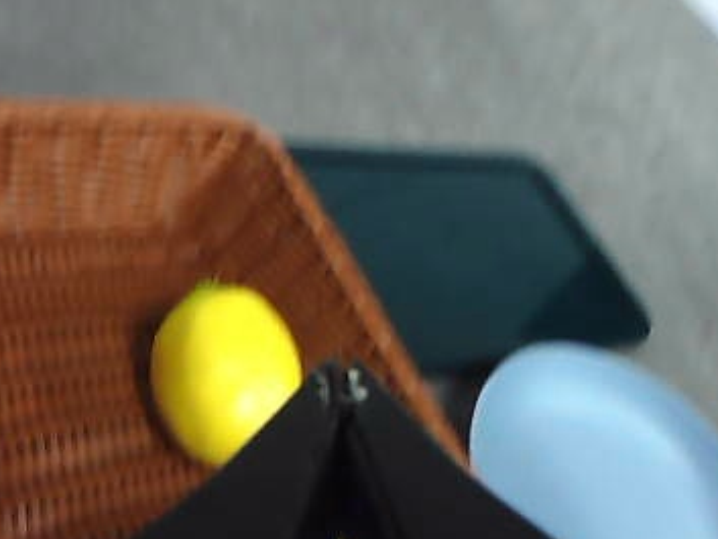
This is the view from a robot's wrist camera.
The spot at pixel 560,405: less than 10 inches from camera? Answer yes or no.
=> no
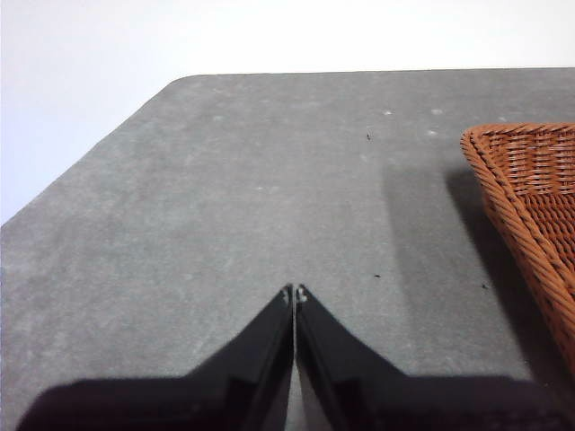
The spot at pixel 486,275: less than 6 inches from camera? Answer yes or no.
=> no
